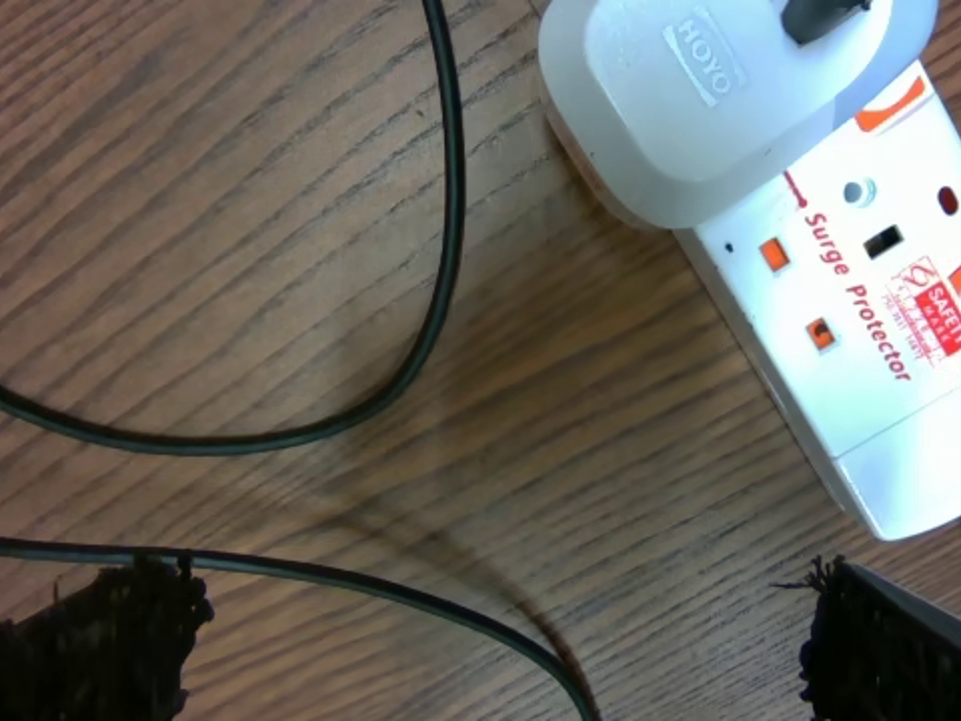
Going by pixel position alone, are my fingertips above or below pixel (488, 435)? Below.
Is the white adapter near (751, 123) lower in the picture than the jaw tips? No.
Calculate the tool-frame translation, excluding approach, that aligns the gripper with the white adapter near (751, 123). Right: 4.2 centimetres; up: 6.2 centimetres.
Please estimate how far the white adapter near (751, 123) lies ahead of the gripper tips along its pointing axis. 4.7 centimetres.
